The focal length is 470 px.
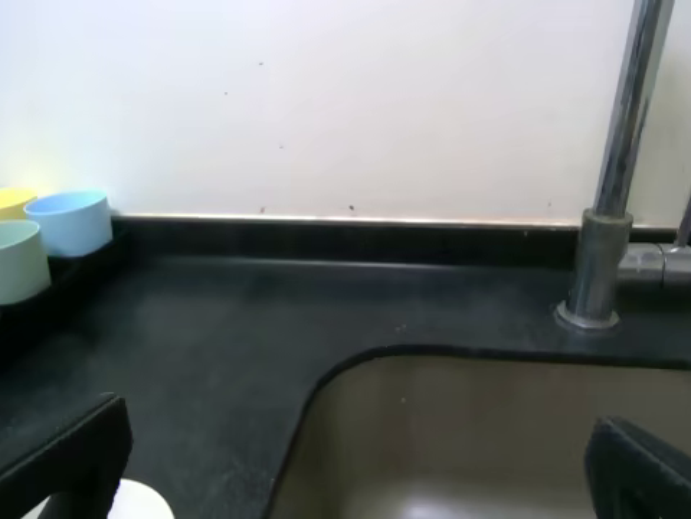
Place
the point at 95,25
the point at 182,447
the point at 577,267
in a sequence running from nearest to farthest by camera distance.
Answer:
the point at 182,447 < the point at 577,267 < the point at 95,25

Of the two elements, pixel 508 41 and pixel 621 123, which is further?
pixel 508 41

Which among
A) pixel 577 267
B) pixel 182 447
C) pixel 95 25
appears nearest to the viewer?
pixel 182 447

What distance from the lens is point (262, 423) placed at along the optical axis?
1.017ft

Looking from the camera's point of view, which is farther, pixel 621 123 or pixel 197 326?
pixel 197 326

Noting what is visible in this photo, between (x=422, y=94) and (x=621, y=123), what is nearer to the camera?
(x=621, y=123)

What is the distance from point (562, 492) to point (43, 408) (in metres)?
0.397

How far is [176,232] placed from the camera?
20.76 inches

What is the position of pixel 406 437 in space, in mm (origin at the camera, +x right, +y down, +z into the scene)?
(49, 143, 376)

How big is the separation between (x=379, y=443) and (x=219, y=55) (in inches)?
15.08

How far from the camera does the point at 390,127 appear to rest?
463mm

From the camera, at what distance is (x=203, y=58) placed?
1.518ft

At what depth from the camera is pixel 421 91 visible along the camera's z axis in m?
0.445

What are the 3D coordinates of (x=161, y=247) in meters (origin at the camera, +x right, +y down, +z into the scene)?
(-0.206, -0.014, 0.536)

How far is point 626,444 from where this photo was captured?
8.2 cm

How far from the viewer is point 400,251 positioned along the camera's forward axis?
0.492 metres

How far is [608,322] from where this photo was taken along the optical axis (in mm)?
381

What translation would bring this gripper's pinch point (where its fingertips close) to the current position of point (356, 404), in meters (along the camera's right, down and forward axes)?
(0.006, 0.079, 0.259)

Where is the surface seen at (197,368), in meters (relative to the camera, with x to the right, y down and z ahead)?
(-0.114, 0.084, 0.366)

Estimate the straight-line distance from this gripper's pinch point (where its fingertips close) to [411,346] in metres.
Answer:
0.283

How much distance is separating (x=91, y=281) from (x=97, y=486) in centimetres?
43.5

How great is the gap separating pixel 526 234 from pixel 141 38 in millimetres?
423

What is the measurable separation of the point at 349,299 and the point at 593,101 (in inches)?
11.37

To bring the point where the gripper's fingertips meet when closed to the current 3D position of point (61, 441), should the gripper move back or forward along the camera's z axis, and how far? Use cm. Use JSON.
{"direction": "back", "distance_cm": 2.0}

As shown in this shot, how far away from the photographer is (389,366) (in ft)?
1.211

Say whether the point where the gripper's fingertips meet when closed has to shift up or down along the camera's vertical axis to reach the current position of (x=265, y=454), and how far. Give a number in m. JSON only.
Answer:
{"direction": "down", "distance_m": 0.087}

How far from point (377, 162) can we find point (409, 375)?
0.221 metres
